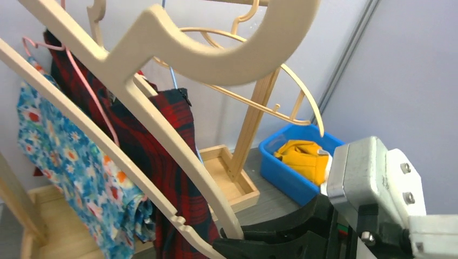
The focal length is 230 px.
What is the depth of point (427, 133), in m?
0.735
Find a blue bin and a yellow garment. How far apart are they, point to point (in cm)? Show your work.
Blue bin: at (288, 181), depth ≈ 61.1 cm
Yellow garment: at (298, 154), depth ≈ 67.0 cm
Offset in the image plane ≈ 7.8 cm
Depth offset = 67.0 − 61.1 = 5.9 cm
Total distance = √(offset in the image plane² + depth offset²) = √(7.8² + 5.9²) = 9.8 cm
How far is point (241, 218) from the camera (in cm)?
57.5
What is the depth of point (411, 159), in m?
0.792
